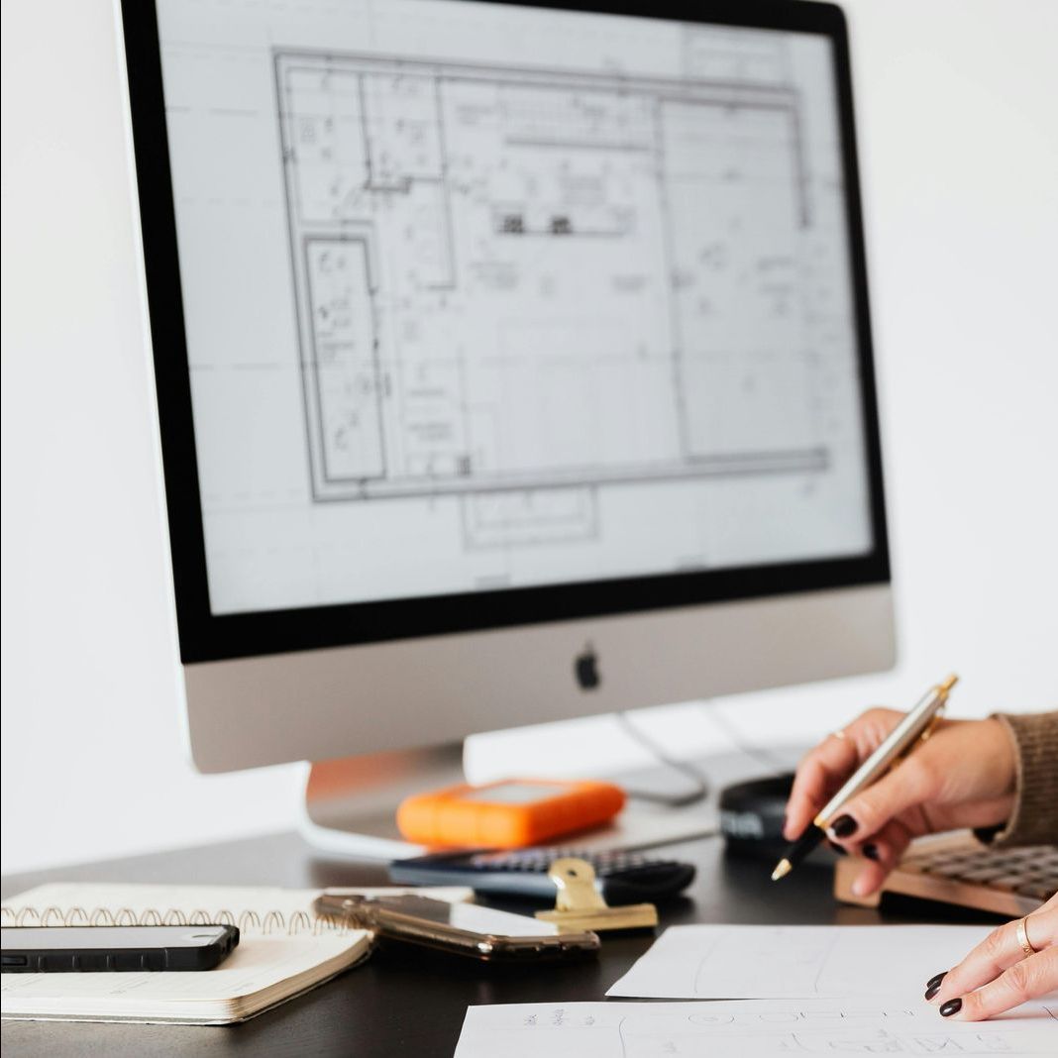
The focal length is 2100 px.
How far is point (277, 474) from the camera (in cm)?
119.0
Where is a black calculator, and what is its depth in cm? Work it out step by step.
Position in the image: (535, 878)
Endpoints: (389, 868), (692, 878)
Span in pixels = sqrt((692 - 389)**2 + (878 - 868)**2) = 303 px
True span ~ 15.8 cm
Distance from the camera = focal length * true span / span in pixels = 2100 * 15.8 / 303 = 109.5 cm
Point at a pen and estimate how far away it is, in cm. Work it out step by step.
Position in the image: (871, 771)
Endpoints: (772, 878), (958, 678)
Span in pixels = sqrt((958 - 772)**2 + (878 - 678)**2) = 273 px
True span ~ 14.5 cm
Distance from the camera = focal length * true span / span in pixels = 2100 * 14.5 / 273 = 111.5 cm
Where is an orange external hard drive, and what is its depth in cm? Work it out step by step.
Position in the image: (507, 812)
Endpoints: (397, 823), (623, 799)
Span in pixels = sqrt((623 - 397)**2 + (823 - 799)**2) = 227 px
True span ~ 13.5 cm
Distance from the camera = focal length * true span / span in pixels = 2100 * 13.5 / 227 = 124.9 cm
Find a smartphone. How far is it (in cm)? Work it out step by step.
Position in the image: (458, 927)
Endpoints: (316, 903), (597, 950)
Span in pixels = sqrt((597 - 316)**2 + (950 - 903)**2) = 285 px
True span ~ 13.6 cm
Distance from the camera = focal length * true span / span in pixels = 2100 * 13.6 / 285 = 100.2 cm
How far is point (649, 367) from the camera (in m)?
1.35
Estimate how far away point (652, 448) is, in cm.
134.2
